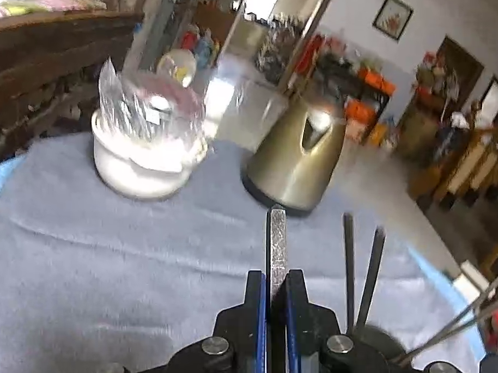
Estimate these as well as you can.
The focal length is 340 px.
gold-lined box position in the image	not visible
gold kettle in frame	yes
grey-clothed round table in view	yes
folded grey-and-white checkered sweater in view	no
